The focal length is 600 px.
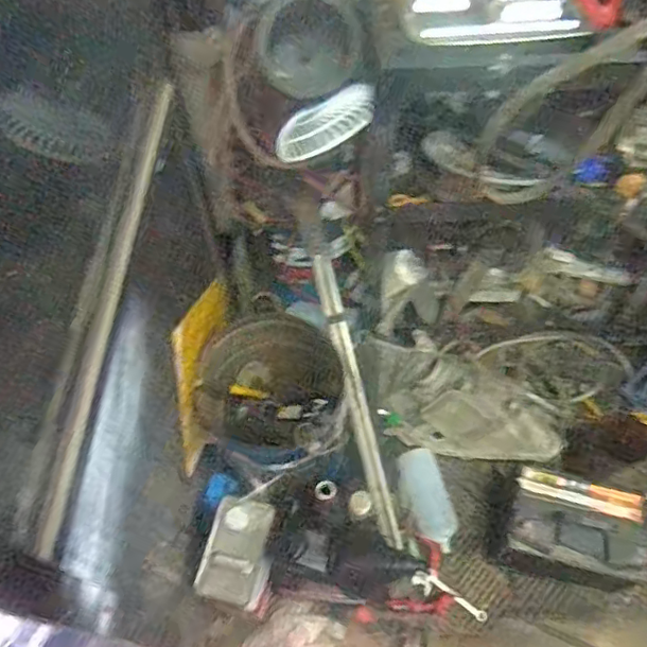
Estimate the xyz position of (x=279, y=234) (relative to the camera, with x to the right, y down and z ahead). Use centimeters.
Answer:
(-10.2, -20.4, 137.4)

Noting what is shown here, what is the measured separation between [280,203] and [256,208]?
0.183 feet

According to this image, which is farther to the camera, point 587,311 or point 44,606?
point 587,311

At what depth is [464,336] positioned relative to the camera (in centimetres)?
150.5

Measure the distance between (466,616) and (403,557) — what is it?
170 millimetres

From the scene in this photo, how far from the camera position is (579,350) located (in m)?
1.503

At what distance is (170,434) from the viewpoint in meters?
1.062

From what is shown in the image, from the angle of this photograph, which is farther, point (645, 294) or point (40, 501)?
point (645, 294)

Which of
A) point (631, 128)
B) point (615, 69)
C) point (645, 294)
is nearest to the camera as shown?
point (615, 69)

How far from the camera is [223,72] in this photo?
110.3 centimetres

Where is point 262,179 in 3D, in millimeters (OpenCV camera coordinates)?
(-133, -312, 1294)

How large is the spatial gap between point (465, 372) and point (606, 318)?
0.413 meters

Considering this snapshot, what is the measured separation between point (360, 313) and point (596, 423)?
648 millimetres

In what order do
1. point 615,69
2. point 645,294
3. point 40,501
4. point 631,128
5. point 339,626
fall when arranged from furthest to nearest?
point 645,294, point 339,626, point 631,128, point 615,69, point 40,501

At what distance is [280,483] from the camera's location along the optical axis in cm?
116.8

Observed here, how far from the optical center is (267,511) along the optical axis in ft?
3.759

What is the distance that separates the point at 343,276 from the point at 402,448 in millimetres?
446

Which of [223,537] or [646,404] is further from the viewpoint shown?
[646,404]

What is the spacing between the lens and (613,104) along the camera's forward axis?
88.9 centimetres

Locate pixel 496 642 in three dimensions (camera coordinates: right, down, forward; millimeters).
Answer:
(358, 659, 1230)

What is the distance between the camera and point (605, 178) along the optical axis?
1173 millimetres

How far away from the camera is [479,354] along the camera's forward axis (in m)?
1.534

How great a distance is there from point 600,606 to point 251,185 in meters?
1.150
